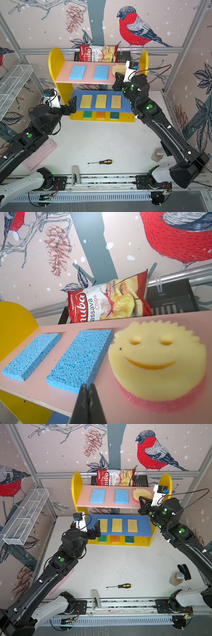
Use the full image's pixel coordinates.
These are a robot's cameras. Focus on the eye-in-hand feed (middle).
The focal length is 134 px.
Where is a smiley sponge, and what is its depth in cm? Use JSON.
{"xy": [155, 357], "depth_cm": 14.3}
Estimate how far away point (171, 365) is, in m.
0.132
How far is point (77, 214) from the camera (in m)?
0.418
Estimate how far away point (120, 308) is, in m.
0.374
